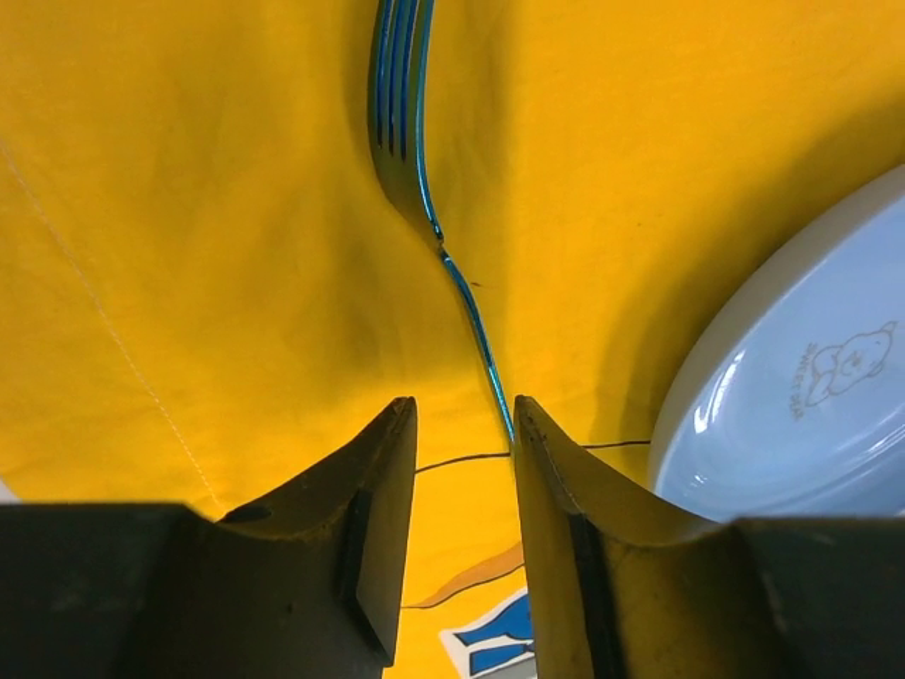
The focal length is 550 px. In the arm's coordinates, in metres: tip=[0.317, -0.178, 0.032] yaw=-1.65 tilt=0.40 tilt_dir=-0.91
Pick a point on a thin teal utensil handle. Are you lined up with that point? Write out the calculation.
Thin teal utensil handle: pixel (460, 282)
Spot straight below the gripper: (448, 377)
Error right in the picture ≈ 0.003 m
Error up in the picture ≈ 0.032 m
Picture right, in the arm's axes = (cos(yaw), sin(yaw)) = (cos(-1.65), sin(-1.65)) = (-0.079, -0.997)
Picture up, in the arm's axes = (-sin(yaw), cos(yaw)) = (0.997, -0.079)
Move = error right * picture right + error up * picture up = 0.003 * (-0.079, -0.997) + 0.032 * (0.997, -0.079) = (0.032, -0.006) m
Target = tip + move = (0.317, -0.178) + (0.032, -0.006) = (0.349, -0.184) m
Distance to move = sqrt(0.032^2 + (-0.006)^2) = 0.033 m
Lined up (within 0.02 m)? 0.033 >= 0.02, so no
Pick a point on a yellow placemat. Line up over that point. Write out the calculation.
Yellow placemat: pixel (221, 297)
Spot straight below the gripper: (448, 377)
Error right in the picture ≈ -0.053 m
Error up in the picture ≈ 0.038 m
Picture right, in the arm's axes = (cos(yaw), sin(yaw)) = (cos(-1.65), sin(-1.65)) = (-0.079, -0.997)
Picture up, in the arm's axes = (-sin(yaw), cos(yaw)) = (0.997, -0.079)
Move = error right * picture right + error up * picture up = -0.053 * (-0.079, -0.997) + 0.038 * (0.997, -0.079) = (0.042, 0.050) m
Target = tip + move = (0.317, -0.178) + (0.042, 0.050) = (0.359, -0.128) m
Distance to move = sqrt(0.042^2 + 0.050^2) = 0.065 m
Lined up already (within 0.02 m)? 0.065 >= 0.02, so no
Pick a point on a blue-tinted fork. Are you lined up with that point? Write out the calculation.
Blue-tinted fork: pixel (403, 20)
Spot straight below the gripper: (448, 377)
Error right in the picture ≈ -0.007 m
Error up in the picture ≈ 0.092 m
Picture right, in the arm's axes = (cos(yaw), sin(yaw)) = (cos(-1.65), sin(-1.65)) = (-0.079, -0.997)
Picture up, in the arm's axes = (-sin(yaw), cos(yaw)) = (0.997, -0.079)
Move = error right * picture right + error up * picture up = -0.007 * (-0.079, -0.997) + 0.092 * (0.997, -0.079) = (0.092, 0.000) m
Target = tip + move = (0.317, -0.178) + (0.092, 0.000) = (0.409, -0.178) m
Distance to move = sqrt(0.092^2 + 0.000^2) = 0.092 m
Lined up (within 0.02 m)? 0.092 >= 0.02, so no
